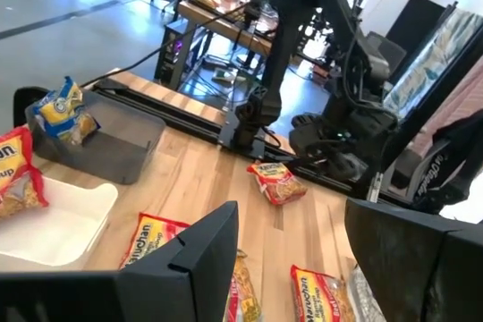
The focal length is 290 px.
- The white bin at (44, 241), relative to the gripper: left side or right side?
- left
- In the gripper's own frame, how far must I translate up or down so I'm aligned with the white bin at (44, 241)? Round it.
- 18 centimetres down
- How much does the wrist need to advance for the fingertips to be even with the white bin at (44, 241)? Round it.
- 23 centimetres
